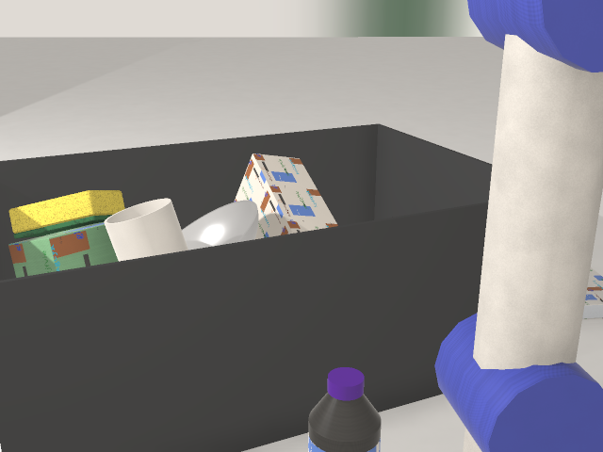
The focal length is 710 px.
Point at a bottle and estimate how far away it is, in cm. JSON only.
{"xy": [344, 416], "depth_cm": 57.3}
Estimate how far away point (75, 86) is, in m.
2.90
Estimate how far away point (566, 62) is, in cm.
35.0
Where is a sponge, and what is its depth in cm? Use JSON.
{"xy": [65, 213], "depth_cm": 82.0}
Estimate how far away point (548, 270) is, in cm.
39.4
